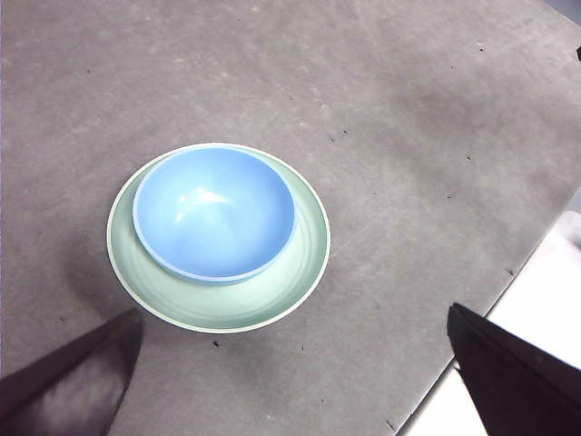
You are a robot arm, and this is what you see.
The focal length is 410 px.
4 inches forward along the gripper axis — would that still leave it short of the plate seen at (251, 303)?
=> yes
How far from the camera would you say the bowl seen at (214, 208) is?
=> about 16 inches
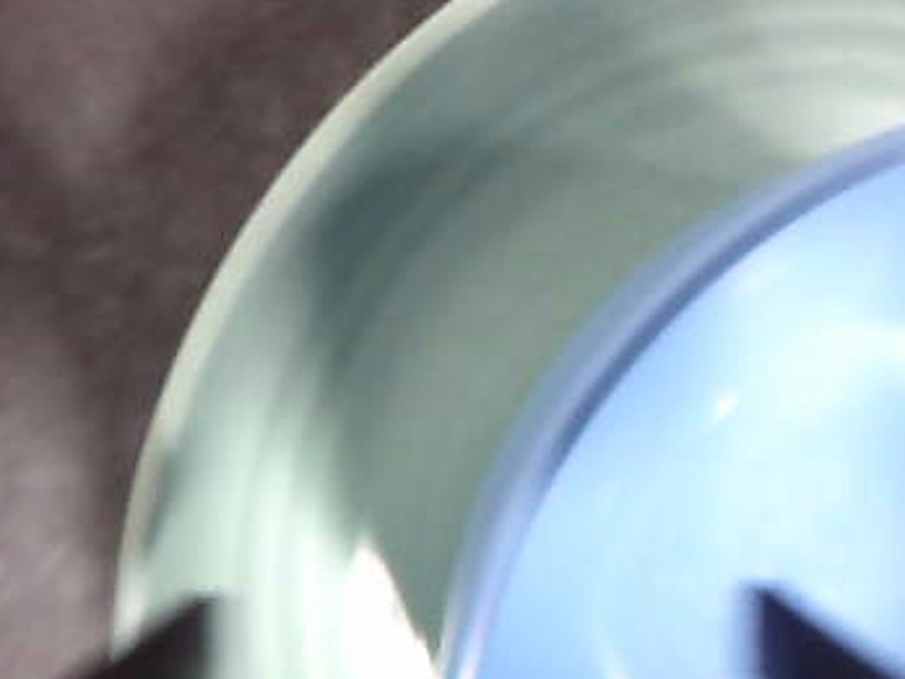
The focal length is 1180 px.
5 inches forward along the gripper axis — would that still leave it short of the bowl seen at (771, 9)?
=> no
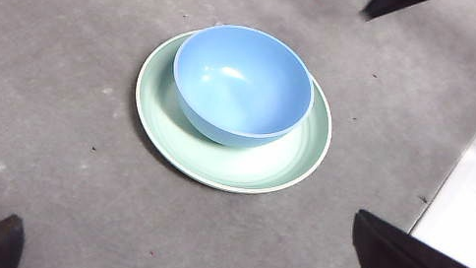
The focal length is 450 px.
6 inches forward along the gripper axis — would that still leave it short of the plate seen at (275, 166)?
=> yes
